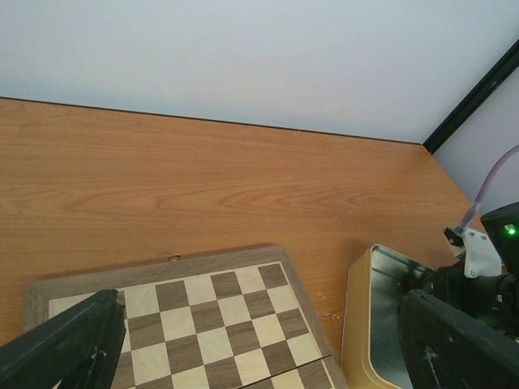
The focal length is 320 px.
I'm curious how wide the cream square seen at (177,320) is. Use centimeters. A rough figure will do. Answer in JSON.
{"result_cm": 3}

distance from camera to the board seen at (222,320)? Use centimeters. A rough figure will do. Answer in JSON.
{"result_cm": 33}

